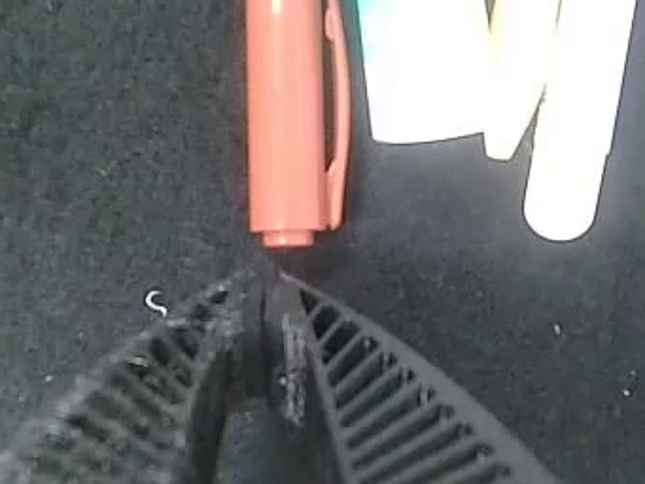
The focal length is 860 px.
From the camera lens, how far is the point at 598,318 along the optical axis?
14.4cm

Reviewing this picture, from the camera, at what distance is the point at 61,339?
13.6 centimetres

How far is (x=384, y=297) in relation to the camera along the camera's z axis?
0.466ft

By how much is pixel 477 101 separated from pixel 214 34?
0.04 metres

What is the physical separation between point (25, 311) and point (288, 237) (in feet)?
0.14

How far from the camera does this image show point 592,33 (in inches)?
5.44

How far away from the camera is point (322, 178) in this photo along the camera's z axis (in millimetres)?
135

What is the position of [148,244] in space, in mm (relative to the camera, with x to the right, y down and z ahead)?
(-28, 0, 137)

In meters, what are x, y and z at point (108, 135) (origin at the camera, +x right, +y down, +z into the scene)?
(-0.034, -0.017, 0.137)

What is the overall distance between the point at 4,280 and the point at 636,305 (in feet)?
0.34

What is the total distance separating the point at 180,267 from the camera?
0.451 ft

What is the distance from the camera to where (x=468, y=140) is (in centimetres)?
14.2

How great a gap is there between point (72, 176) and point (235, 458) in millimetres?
52

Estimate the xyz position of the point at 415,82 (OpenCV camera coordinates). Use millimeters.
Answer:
(15, -26, 137)

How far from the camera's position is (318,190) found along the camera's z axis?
0.13 meters

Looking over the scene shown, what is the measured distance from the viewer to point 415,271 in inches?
5.59

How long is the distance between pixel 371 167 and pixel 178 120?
0.03 m

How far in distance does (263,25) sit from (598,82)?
0.181 ft
